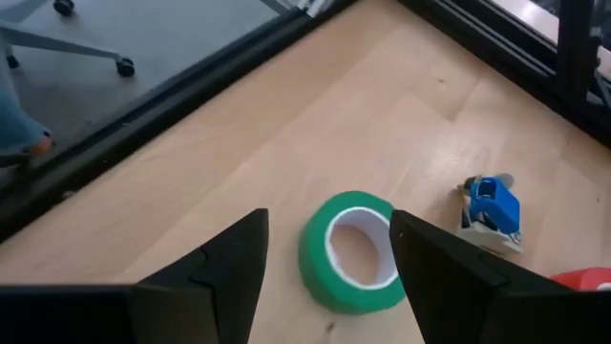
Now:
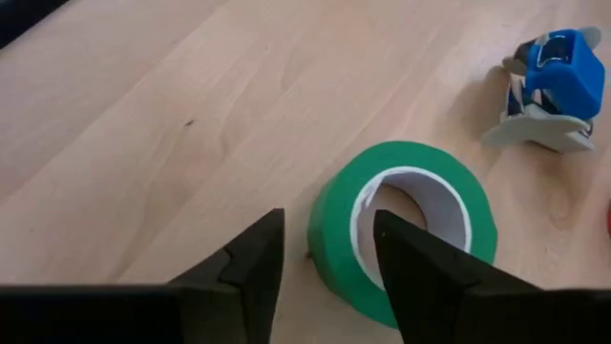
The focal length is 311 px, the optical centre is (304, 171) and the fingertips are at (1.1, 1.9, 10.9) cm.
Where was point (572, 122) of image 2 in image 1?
[503, 236]
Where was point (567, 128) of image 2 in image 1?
[501, 239]
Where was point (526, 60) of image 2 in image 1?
[470, 192]
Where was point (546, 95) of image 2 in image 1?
[486, 215]
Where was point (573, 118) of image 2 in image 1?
[503, 232]
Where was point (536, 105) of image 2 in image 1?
[479, 222]
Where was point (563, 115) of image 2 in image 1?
[497, 230]
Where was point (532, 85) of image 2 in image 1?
[475, 209]
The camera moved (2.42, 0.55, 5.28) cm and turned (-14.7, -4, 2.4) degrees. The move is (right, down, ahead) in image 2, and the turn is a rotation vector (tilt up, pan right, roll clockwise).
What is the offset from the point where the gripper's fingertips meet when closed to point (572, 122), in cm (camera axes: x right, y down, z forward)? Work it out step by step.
In image 1: (503, 236)
Lens distortion: small
Without the rotation = (503, 236) rotated by (14.7, 4, -2.4) degrees = (532, 147)
Shift in x = 532 - 572 = -40 px
Pixels from centre = 532 - 304 = 228 px
Depth = (focal length · move right - pixels from centre · move ahead) / shift = (311 · 2.42 - 228 · 5.28) / (-40) = (752.62 - 1203.84) / (-40) = -451.22 / (-40) = 11.3 cm
Right of the camera ≈ 9.9 cm
Down from the camera ≈ -1.8 cm
From the fingertips = (right, down, depth) - fingertips = (9.9, -1.8, 11.3) - (1.1, 1.9, 10.9) = (8.8, -3.7, 0.4) cm
Would closing now pinch that exact spot? no
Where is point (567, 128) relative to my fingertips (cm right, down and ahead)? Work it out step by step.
In image 1: (501, 239)
Lens distortion: small
Without the rotation = (501, 239) rotated by (14.7, 4, -2.4) degrees = (530, 150)
Shift in x = 530 - 567 = -37 px
Pixels from centre = 530 - 304 = 226 px
Depth = (focal length · move right - pixels from centre · move ahead) / shift = (311 · 2.42 - 226 · 5.28) / (-37) = (752.62 - 1193.28) / (-37) = -440.66 / (-37) = 11.9 cm
Right of the camera = (x - centre x) · depth / focal length = (567 - 304) · 11.9 / 311 = 10.1 cm
Down from the camera = (y - centre y) · depth / focal length = (128 - 171) · 11.9 / 311 = -1.6 cm
From the fingertips = (right, down, depth) - fingertips = (10.1, -1.6, 11.9) - (1.1, 1.9, 10.9) = (9.0, -3.5, 1.0) cm
Would closing now pinch that exact spot? no
